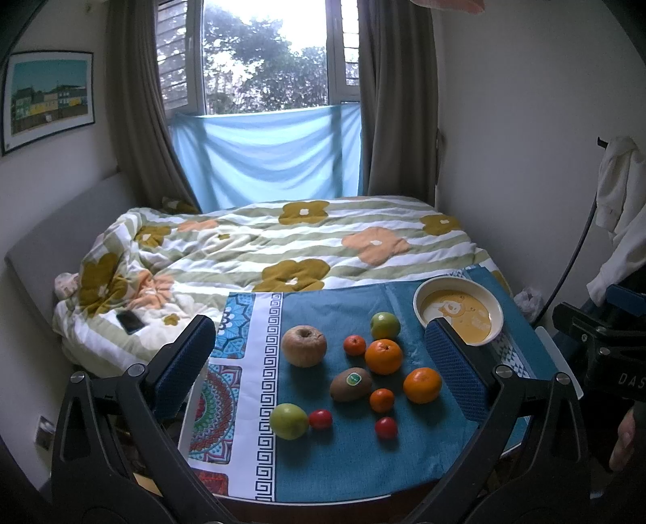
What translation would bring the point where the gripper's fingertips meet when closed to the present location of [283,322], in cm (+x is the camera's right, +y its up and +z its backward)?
(-7.4, -11.6, -33.9)

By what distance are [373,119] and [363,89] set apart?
205 millimetres

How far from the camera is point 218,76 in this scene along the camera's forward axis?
49.47 inches

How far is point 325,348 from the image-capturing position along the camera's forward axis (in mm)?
371

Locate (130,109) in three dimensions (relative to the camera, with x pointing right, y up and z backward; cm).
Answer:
(-122.0, 87.5, -104.6)

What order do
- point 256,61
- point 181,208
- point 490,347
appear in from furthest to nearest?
point 181,208 → point 256,61 → point 490,347

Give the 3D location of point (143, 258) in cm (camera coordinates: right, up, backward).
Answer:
(-79.2, -5.7, -90.5)

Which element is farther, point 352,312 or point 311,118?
point 311,118

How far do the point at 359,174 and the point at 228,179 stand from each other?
90.8 cm

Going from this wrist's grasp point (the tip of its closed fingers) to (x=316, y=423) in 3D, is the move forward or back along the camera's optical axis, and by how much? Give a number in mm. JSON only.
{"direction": "forward", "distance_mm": 145}

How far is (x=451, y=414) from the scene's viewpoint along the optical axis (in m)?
0.271

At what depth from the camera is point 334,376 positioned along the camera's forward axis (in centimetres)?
36.1

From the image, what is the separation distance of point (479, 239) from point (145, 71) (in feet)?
7.307

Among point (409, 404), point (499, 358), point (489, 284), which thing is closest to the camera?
point (409, 404)

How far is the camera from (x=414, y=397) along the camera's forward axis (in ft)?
0.952

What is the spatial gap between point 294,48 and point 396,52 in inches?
25.93

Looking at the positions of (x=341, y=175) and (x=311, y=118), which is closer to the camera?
(x=311, y=118)

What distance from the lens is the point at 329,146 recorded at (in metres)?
1.592

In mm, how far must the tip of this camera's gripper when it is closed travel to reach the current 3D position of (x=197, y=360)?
69

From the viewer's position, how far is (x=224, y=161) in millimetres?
1530

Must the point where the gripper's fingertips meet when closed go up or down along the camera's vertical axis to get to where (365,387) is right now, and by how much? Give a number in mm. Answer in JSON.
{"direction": "down", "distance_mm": 171}

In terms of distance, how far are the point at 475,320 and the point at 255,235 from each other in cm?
99.1

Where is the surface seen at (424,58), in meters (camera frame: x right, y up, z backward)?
(0.658, 1.197, -1.147)

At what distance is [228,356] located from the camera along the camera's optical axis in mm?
392

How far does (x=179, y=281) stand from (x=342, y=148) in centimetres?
130.5

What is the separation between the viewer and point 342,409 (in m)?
0.308

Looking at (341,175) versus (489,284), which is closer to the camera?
(489,284)
